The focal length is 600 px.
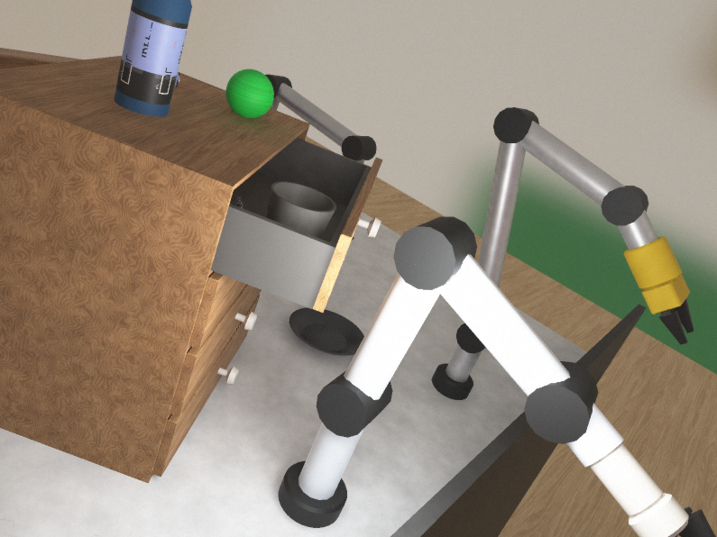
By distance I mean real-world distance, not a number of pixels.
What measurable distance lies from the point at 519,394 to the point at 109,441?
0.867m

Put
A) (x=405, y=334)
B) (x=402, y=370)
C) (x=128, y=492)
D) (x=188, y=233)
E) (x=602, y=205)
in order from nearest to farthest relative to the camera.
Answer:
1. (x=188, y=233)
2. (x=405, y=334)
3. (x=128, y=492)
4. (x=602, y=205)
5. (x=402, y=370)

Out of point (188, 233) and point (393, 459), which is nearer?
point (188, 233)

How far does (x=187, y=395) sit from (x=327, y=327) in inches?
21.44

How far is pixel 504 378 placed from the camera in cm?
134.0

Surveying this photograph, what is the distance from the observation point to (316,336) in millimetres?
1209

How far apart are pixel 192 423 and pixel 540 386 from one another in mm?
494

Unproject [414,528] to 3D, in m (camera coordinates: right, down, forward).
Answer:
(0.057, 0.265, 0.608)

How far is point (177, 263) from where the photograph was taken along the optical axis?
640mm

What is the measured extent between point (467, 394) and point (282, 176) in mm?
570

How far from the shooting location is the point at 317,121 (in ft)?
4.345

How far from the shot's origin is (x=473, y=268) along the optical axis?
64.8cm

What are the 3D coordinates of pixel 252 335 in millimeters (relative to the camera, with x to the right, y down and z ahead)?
(-201, 128, 1141)

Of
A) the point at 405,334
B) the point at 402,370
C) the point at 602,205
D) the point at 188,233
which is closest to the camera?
the point at 188,233

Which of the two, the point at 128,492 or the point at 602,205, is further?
the point at 602,205

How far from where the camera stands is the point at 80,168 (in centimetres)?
61.2

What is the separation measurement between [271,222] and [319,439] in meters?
0.309

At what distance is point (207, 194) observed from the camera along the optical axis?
60.5cm

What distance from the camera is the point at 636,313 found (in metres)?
1.476

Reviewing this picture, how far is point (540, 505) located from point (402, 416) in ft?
5.661

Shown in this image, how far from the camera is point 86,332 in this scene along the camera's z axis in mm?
689

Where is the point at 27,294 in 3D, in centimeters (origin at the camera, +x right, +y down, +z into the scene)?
(-37.6, 2.9, 67.9)

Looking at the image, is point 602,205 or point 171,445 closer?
point 171,445
